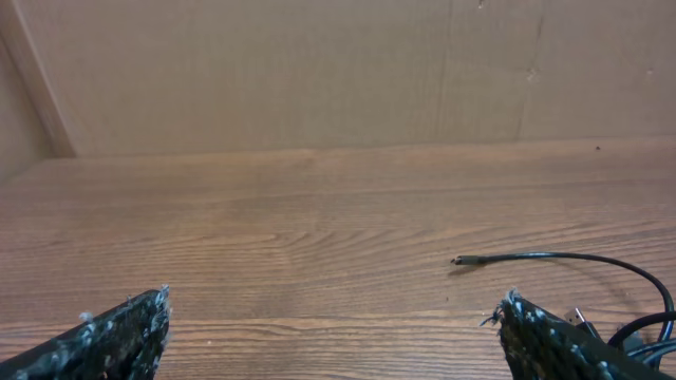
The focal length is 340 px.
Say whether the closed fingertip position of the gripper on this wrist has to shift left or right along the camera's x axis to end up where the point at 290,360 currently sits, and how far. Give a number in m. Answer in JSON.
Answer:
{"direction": "left", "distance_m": 0.036}

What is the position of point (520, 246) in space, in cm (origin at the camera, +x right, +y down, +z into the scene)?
(19.6, 6.1, 36.9)

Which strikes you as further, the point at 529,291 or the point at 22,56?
the point at 22,56

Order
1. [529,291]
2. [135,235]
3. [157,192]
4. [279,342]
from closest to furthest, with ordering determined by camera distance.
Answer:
[279,342], [529,291], [135,235], [157,192]

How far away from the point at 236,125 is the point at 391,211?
13.26 inches

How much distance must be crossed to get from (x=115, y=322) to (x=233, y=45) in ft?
1.82

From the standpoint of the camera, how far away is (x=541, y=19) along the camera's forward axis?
1.726 ft

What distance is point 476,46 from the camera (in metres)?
0.55

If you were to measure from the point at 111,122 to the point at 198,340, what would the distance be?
504 mm

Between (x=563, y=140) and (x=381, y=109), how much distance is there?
1.074 feet

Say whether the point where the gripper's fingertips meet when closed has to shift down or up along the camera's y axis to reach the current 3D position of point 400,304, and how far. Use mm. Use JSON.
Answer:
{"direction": "down", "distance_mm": 69}

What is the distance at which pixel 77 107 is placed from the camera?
600mm

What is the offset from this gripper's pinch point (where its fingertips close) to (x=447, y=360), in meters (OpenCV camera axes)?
(0.083, 0.096, 0.165)

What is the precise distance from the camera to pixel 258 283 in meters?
0.34

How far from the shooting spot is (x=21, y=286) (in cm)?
34.9

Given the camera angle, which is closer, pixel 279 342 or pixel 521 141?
pixel 279 342

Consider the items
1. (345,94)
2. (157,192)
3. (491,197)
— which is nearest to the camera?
(491,197)

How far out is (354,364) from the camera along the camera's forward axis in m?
0.26

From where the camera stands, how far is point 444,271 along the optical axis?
1.119 feet

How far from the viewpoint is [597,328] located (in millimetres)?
277

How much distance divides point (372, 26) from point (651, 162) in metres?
0.48

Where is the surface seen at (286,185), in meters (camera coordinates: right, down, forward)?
(-0.078, -0.008, 0.511)

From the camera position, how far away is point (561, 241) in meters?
0.37

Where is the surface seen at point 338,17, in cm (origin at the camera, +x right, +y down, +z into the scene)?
(-0.1, -26.8, 52.8)

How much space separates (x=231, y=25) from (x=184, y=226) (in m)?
0.32

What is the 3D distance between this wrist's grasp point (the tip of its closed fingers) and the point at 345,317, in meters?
0.22

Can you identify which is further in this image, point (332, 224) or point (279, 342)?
point (332, 224)
